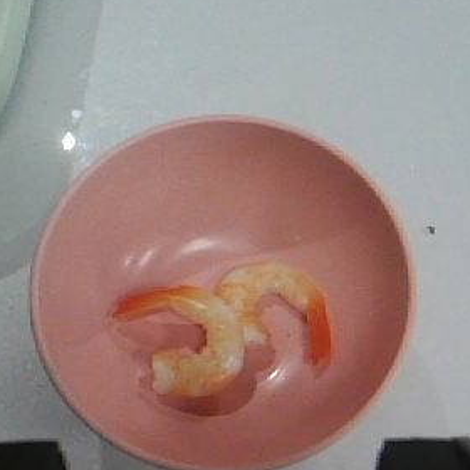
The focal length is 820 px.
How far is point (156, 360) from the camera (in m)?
0.326
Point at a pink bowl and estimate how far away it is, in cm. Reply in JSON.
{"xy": [202, 197], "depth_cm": 34.1}
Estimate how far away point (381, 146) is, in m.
0.376
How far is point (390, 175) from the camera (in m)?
0.371
